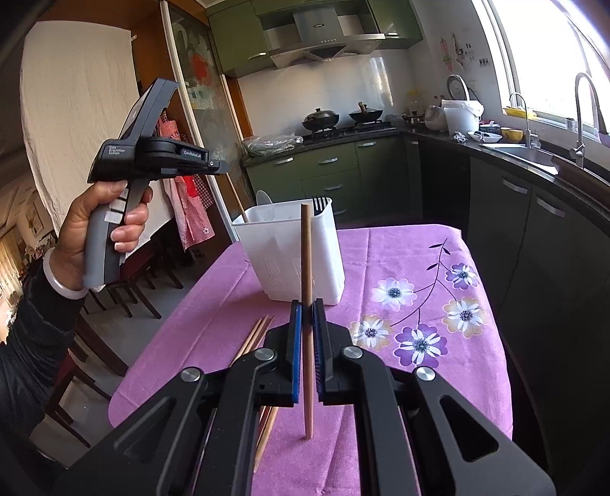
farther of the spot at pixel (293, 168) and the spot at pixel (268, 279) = spot at pixel (293, 168)
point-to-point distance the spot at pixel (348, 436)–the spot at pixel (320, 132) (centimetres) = 212
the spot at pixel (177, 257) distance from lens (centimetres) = 226
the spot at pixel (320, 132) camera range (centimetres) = 189
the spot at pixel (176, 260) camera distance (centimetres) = 228
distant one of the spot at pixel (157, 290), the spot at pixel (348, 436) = spot at pixel (157, 290)
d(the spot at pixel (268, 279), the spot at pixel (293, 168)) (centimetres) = 155
